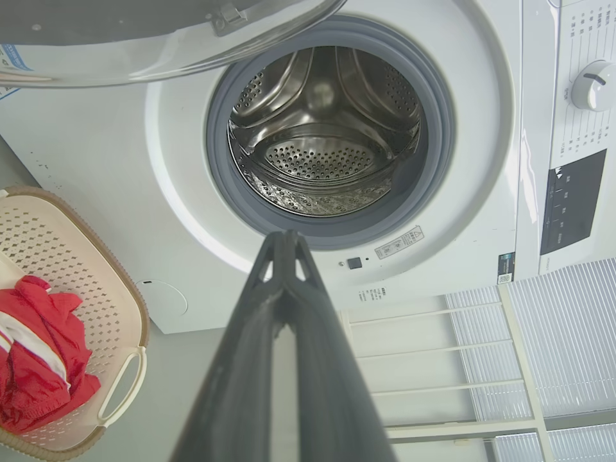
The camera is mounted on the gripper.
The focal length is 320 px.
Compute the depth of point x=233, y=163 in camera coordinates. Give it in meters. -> 0.481m
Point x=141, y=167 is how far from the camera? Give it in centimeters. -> 44.9cm
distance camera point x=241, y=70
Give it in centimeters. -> 38.1cm
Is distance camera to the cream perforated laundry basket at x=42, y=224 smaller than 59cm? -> Yep
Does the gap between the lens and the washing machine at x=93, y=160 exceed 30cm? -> Yep
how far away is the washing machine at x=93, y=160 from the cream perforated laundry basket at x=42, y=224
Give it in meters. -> 0.115m
